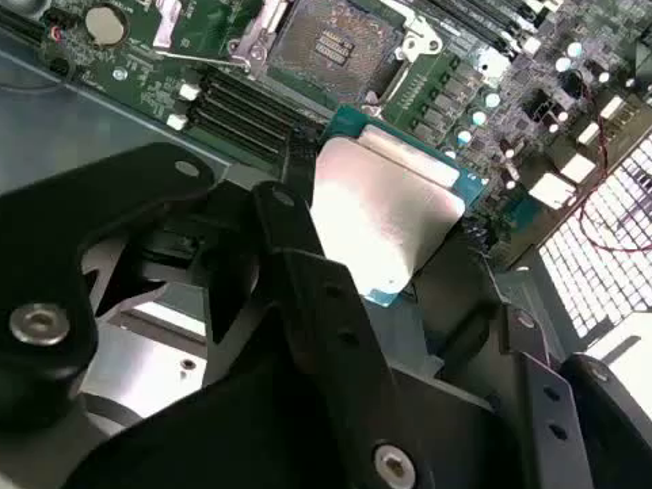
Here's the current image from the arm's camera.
<question>distance from camera to the spot at column 422, row 287?</question>
<answer>153 mm.</answer>
<question>Is the spot at column 538, row 431 in front of the spot at column 491, row 95, as seen from the camera? True or false?</question>
<answer>True.</answer>
<question>distance from camera to the spot at column 259, row 478?</question>
<answer>62 mm.</answer>
